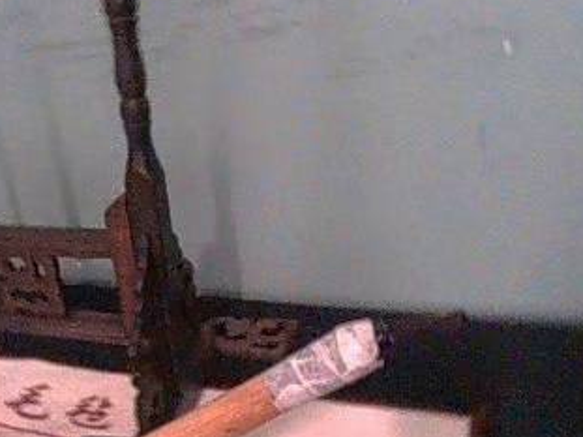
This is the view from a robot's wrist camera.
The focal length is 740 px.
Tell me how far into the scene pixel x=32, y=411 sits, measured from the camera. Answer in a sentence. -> From where the picture was taken, pixel x=32, y=411 is about 37.4 cm away.
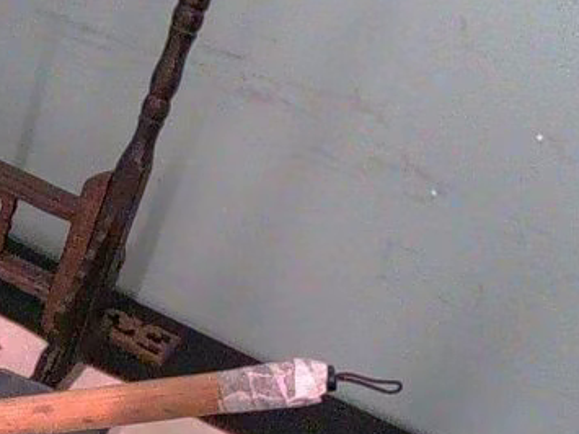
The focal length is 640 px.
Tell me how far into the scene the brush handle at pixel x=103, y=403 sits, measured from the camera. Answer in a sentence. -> From where the picture was taken, the brush handle at pixel x=103, y=403 is about 19.8 cm away.
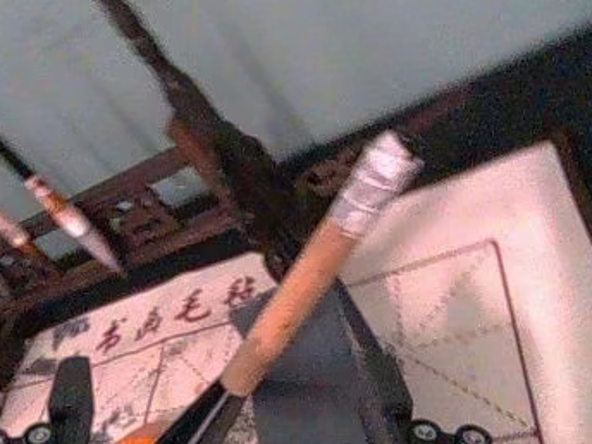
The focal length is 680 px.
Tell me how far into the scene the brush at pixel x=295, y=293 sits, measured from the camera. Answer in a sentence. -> From where the picture was taken, the brush at pixel x=295, y=293 is about 23.1 cm away.
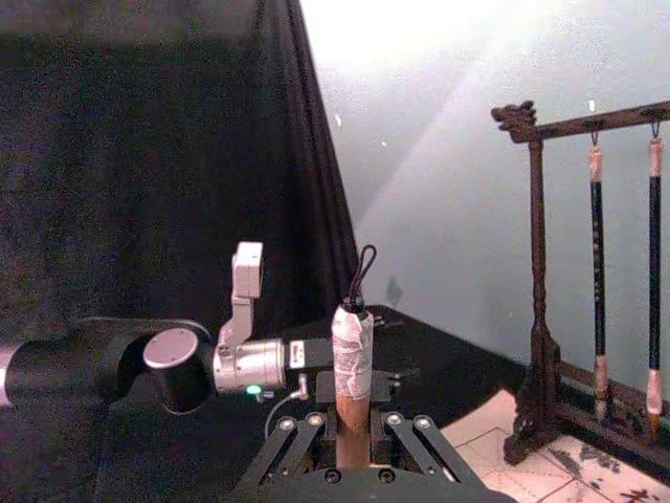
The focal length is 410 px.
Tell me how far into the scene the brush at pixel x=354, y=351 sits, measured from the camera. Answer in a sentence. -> From where the picture was taken, the brush at pixel x=354, y=351 is about 12.8 cm away.
